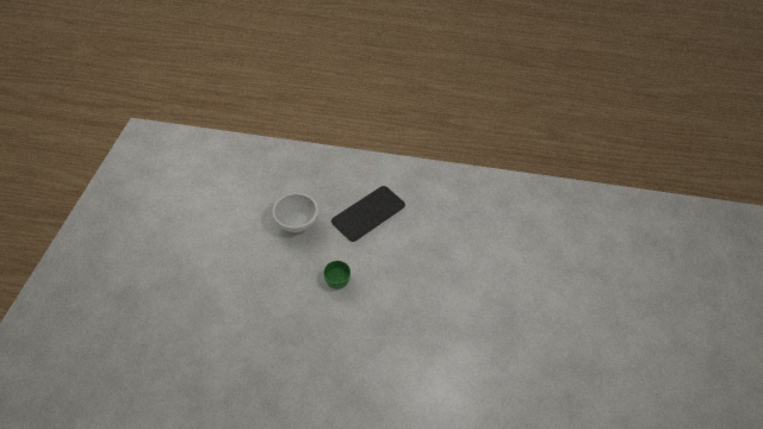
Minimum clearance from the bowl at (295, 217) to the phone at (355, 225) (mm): 32 millimeters
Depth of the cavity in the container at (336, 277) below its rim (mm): 19 millimeters
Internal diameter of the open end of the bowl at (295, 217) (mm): 77 millimeters
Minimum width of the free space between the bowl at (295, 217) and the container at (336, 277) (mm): 87 millimeters
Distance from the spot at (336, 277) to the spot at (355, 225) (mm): 120 millimeters
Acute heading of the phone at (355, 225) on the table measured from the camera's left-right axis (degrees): 42 deg
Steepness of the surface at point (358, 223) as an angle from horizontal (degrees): 0 deg
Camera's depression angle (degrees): 52 deg
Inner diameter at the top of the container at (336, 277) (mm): 46 millimeters
